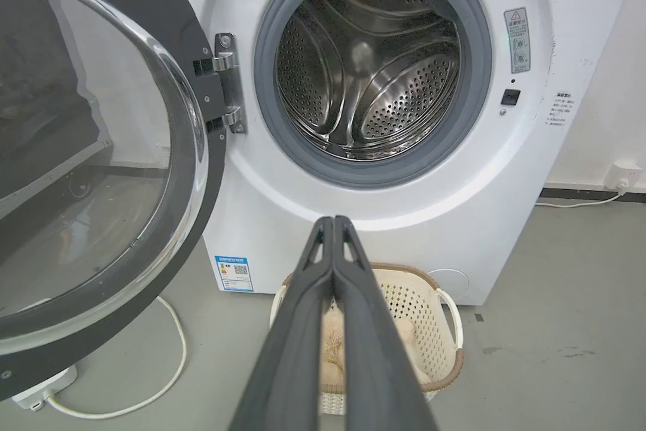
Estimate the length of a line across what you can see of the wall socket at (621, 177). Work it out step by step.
True size: about 12.0 cm
Edge pixels: (615, 189), (631, 160)
Apparent size = sqrt((631 - 615)^2 + (189 - 160)^2) = 33 px
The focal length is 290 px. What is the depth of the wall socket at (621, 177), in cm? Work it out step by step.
Depth = focal length * true size / apparent size = 290 * 12.0 / 33 = 105.5 cm
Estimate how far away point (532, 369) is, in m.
0.576
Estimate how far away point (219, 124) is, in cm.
41.8
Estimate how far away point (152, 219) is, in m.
0.356
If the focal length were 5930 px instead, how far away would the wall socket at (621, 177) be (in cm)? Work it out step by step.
Depth = focal length * true size / apparent size = 5930 * 12.0 / 33 = 2156.4 cm
